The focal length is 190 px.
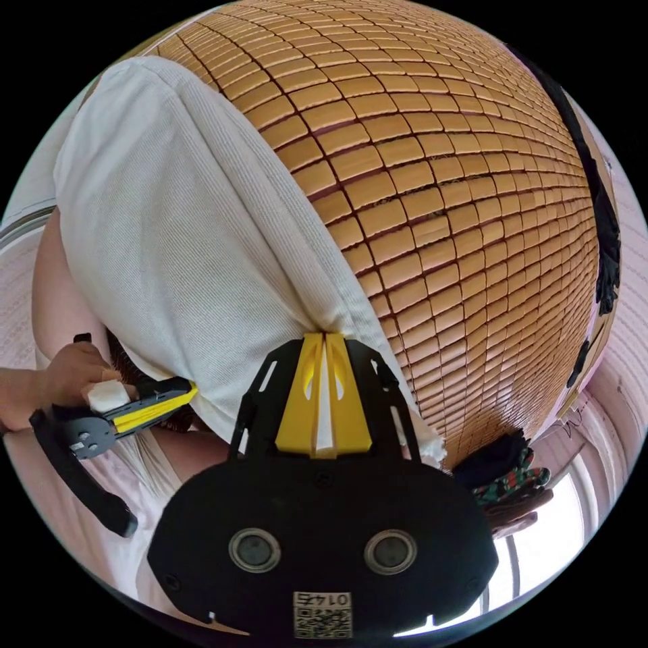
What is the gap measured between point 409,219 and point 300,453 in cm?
17.5

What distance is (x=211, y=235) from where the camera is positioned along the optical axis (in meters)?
0.117

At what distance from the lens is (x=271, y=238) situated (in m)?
0.118

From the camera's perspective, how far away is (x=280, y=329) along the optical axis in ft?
0.512

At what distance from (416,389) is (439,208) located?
207 millimetres

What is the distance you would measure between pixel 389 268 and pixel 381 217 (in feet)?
0.143

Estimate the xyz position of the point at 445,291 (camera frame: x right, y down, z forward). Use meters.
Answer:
(0.122, -0.039, 0.166)

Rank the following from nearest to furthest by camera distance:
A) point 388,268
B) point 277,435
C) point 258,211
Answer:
point 277,435
point 258,211
point 388,268

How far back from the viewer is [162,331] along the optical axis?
0.504ft

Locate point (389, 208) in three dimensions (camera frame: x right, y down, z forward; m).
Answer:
(0.052, -0.098, 0.129)

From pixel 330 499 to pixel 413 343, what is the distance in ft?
0.588

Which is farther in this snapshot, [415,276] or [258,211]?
[415,276]

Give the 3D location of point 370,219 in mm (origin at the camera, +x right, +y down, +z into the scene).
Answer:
(36, -88, 133)

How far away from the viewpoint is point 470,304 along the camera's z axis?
0.175m

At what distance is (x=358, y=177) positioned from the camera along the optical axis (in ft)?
0.382

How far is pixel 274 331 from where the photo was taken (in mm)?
157

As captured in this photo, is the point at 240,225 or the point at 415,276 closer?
the point at 240,225

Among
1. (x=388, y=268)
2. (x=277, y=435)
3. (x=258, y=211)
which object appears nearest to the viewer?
(x=277, y=435)

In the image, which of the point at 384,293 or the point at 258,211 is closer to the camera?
the point at 258,211

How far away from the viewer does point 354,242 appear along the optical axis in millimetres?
142

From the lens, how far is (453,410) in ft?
0.823

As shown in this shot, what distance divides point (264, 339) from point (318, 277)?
72 millimetres

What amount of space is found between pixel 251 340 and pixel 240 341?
0.035ft
